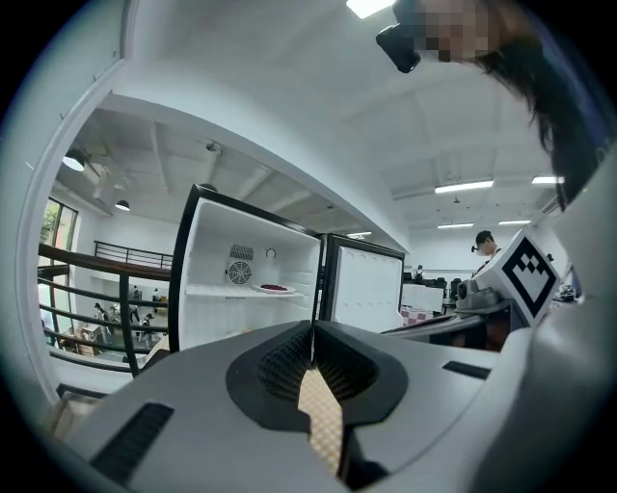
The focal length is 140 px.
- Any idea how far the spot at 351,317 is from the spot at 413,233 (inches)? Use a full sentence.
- The distance from the spot at 351,317 to the spot at 413,233 is 230.1 in.
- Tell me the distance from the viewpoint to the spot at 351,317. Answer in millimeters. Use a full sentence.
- The spot at 351,317 appears at a camera distance of 477 mm.
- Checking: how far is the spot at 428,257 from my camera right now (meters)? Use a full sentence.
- The spot at 428,257 appears at a camera distance of 4.375 m.
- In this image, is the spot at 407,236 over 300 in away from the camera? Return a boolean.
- false
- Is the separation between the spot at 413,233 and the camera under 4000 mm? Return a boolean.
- false
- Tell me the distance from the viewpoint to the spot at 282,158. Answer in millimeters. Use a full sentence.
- In camera coordinates, the spot at 282,158 has a depth of 1329 mm.
